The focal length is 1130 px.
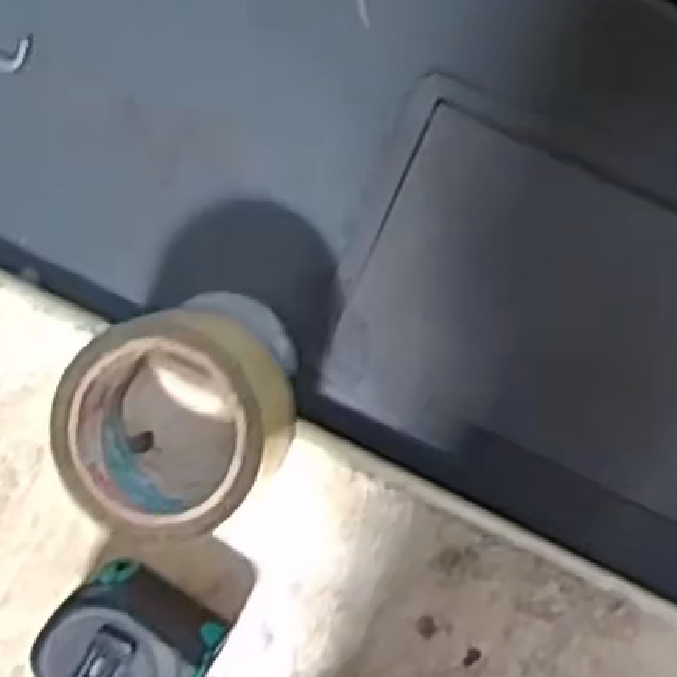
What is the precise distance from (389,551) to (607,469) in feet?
0.366

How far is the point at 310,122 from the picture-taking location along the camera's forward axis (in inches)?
21.88

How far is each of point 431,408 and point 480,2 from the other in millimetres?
197

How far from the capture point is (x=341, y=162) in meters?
0.552

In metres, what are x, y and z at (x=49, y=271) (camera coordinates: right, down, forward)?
(-0.147, -0.036, 0.607)

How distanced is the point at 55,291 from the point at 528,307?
0.800 ft

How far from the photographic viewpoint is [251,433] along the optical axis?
0.515 metres

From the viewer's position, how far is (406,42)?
53.3 centimetres

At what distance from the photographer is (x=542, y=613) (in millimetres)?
542

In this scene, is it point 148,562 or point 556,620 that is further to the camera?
point 148,562

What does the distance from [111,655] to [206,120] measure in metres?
0.257

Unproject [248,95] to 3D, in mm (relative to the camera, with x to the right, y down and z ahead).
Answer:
(-44, -121, 566)

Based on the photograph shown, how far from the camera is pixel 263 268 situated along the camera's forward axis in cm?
57.7

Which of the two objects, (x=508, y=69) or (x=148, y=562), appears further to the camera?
(x=148, y=562)

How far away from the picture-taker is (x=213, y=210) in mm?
578

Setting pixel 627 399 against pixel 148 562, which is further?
pixel 148 562

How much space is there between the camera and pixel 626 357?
1.754 ft

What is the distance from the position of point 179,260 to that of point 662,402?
251mm

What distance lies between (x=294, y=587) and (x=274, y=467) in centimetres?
6.1

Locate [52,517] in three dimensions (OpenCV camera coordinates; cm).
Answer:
(-14.2, 8.9, 60.4)

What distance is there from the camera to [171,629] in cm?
55.1
